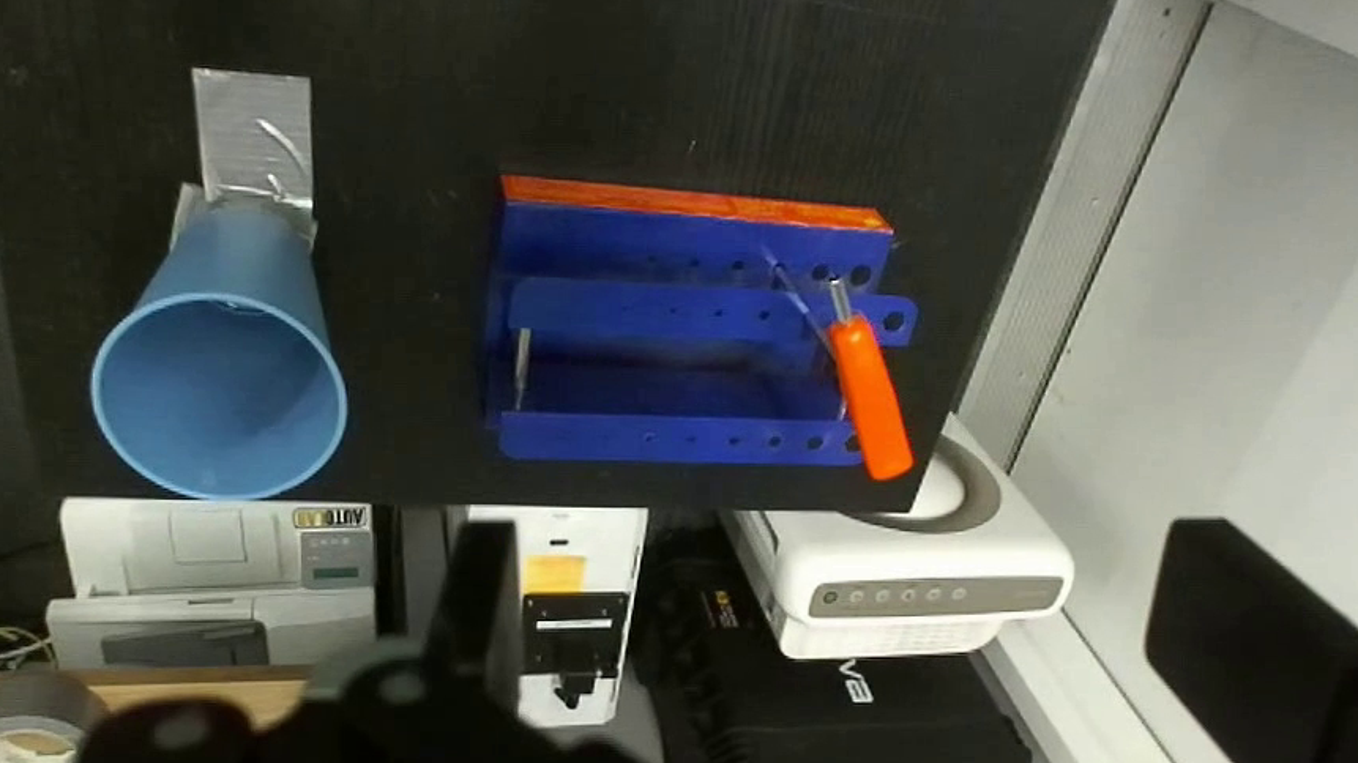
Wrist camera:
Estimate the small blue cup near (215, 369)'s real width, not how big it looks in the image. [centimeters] 8.6 cm
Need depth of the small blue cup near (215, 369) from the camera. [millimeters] 490 mm
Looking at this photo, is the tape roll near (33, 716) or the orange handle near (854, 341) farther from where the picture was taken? the tape roll
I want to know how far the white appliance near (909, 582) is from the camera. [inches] 57.6 in
